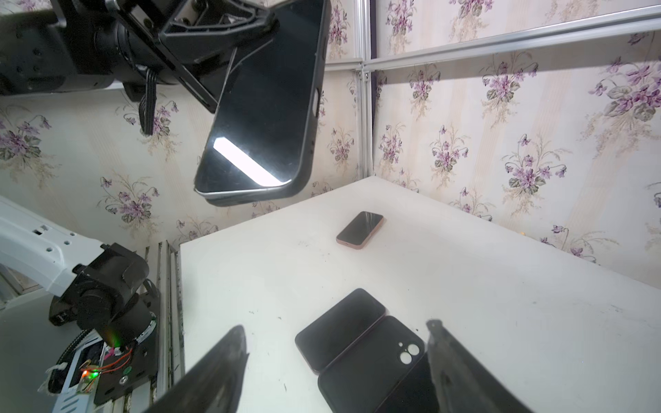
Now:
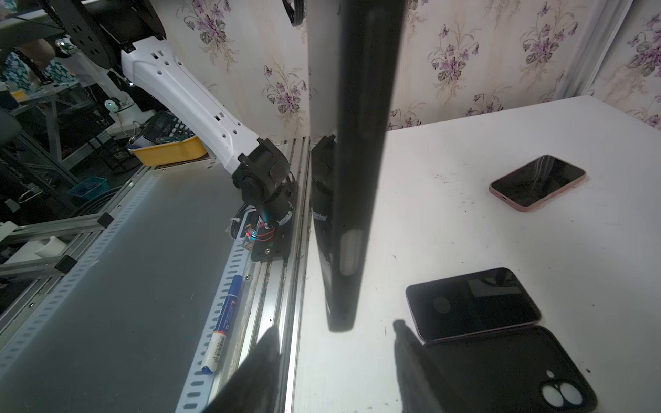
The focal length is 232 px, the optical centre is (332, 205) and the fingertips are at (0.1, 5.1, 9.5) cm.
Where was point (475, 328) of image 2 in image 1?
[351, 339]
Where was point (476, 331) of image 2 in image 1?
[352, 342]
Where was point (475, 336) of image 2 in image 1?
[351, 346]
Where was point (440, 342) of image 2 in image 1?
[329, 367]
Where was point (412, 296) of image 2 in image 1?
[301, 342]
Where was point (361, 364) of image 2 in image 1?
out of view
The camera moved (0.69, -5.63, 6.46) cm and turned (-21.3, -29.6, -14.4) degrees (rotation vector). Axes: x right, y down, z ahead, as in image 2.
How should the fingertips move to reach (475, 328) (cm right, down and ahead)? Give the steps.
In image 1: (351, 339)
Lens distortion: small
With the camera's turn undone = (351, 339) rotated by (21.3, 29.6, 14.4) degrees = (450, 267)
Disparity in y = 267 − 328 = -61 px
Pixels from centre = 267 − 205 = 62 px
Depth = (focal length × move down − pixels from centre × move ahead) / disparity = (232 × (-5.63) − 62 × 6.46) / (-61) = (-1306.16 − 400.52) / (-61) = -1706.68 / (-61) = 28.0 cm
Right of the camera ≈ 17.3 cm
Down from the camera ≈ 13.9 cm
From the fingertips = (right, down, depth) − fingertips = (17.3, 13.9, 28.0) − (0.1, 5.1, 9.5) = (17.2, 8.8, 18.5) cm
Between the fingers? no
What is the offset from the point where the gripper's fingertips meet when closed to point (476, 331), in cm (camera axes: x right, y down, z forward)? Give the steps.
In image 1: (352, 342)
Lens distortion: small
With the camera's turn undone = (352, 342) rotated by (21.3, 29.6, 14.4) degrees = (450, 270)
Disparity in y = 270 − 331 = -61 px
Pixels from centre = 270 − 205 = 65 px
Depth = (focal length × move down − pixels from centre × move ahead) / disparity = (232 × (-5.63) − 65 × 6.46) / (-61) = (-1306.16 − 419.9) / (-61) = -1726.06 / (-61) = 28.3 cm
Right of the camera ≈ 17.5 cm
Down from the camera ≈ 14.4 cm
From the fingertips = (right, down, depth) − fingertips = (17.5, 14.4, 28.3) − (0.1, 5.1, 9.5) = (17.4, 9.3, 18.8) cm
Between the fingers? no
